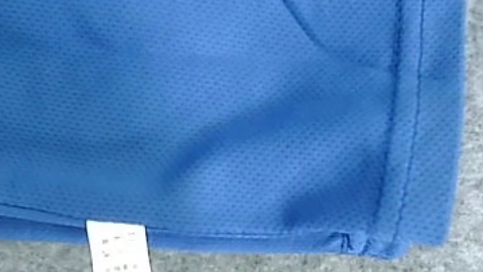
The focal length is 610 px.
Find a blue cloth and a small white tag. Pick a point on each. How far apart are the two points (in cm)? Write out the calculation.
Blue cloth: at (207, 54), depth ≈ 16.2 cm
Small white tag: at (119, 245), depth ≈ 16.4 cm
Offset in the image plane ≈ 5.6 cm
Depth offset = 16.4 − 16.2 = 0.2 cm
Total distance = √(offset in the image plane² + depth offset²) = √(5.6² + 0.2²) = 5.6 cm
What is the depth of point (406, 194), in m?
0.158
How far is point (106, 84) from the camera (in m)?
0.160
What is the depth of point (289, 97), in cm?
16.3
